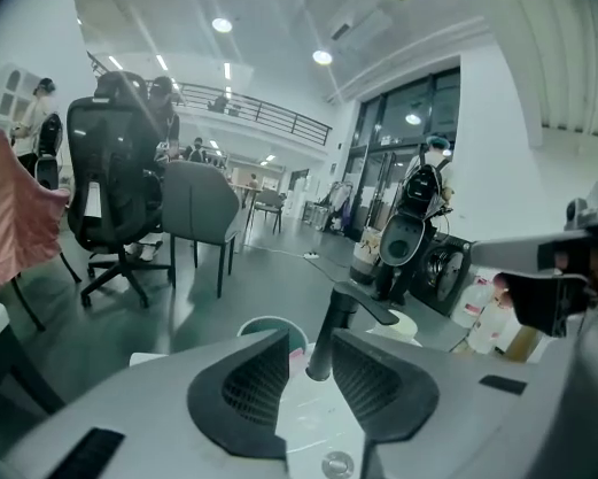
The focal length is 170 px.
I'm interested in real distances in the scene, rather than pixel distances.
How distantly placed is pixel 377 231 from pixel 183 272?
123.29 inches

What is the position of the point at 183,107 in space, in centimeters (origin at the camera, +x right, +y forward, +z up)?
(-342.5, 388.6, 386.8)

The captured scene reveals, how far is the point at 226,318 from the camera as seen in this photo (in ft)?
3.041

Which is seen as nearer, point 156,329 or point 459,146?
point 156,329

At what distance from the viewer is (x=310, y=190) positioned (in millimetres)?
6059

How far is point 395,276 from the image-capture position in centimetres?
147.3

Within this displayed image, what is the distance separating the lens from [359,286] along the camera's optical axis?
69.43 inches

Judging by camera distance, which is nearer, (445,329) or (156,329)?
(156,329)

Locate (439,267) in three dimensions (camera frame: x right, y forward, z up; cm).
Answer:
(155.8, 157.8, -29.8)

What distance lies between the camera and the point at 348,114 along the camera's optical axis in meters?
4.843

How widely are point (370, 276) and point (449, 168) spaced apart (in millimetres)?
1321

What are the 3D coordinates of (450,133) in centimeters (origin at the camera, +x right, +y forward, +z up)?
(276.9, 226.8, 201.7)

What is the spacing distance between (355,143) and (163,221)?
560.9cm

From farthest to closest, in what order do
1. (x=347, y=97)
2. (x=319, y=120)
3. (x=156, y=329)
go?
(x=319, y=120) > (x=347, y=97) > (x=156, y=329)

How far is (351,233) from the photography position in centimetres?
452.6

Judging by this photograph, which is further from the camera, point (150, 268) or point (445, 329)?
point (445, 329)

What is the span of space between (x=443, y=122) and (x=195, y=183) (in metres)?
4.284

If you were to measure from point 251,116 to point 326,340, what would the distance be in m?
6.323

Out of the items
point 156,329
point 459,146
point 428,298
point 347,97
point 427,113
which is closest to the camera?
point 156,329

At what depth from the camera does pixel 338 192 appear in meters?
4.795

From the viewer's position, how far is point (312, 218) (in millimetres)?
5274

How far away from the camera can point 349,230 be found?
15.157ft

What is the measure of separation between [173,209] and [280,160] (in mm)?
6191
